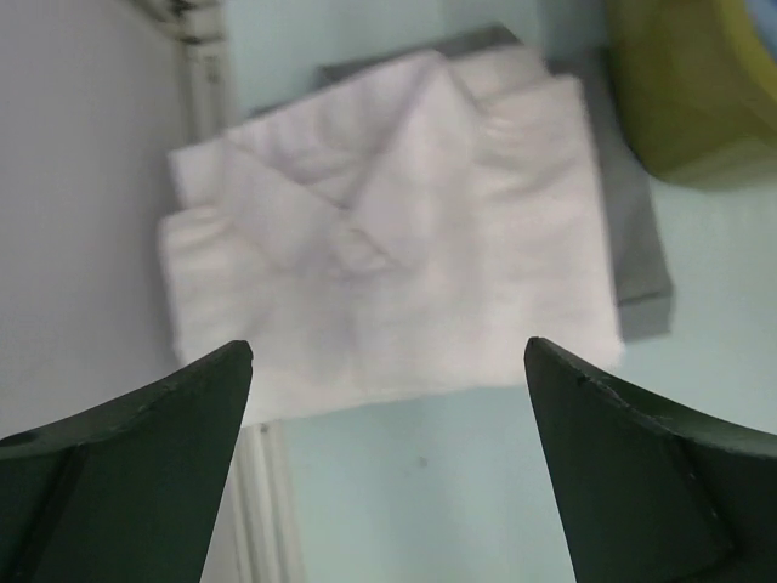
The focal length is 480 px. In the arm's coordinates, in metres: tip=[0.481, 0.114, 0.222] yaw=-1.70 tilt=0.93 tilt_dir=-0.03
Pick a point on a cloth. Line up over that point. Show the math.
Cloth: pixel (401, 225)
Where the gripper would land: (422, 334)
Gap right in the picture ~ -0.011 m
Gap up in the picture ~ 0.064 m
Picture right, in the arm's axes = (cos(yaw), sin(yaw)) = (cos(-1.70), sin(-1.70)) = (-0.129, -0.992)
Picture up, in the arm's axes = (-sin(yaw), cos(yaw)) = (0.992, -0.129)
Move = gap right * picture right + gap up * picture up = -0.011 * (-0.129, -0.992) + 0.064 * (0.992, -0.129) = (0.065, 0.003) m
New position = tip + move = (0.481, 0.114) + (0.065, 0.003) = (0.546, 0.117) m
Distance to move = sqrt(0.065**2 + 0.003**2) = 0.065 m
Lined up before the move (within 0.02 m)? 0.065 >= 0.02, so no
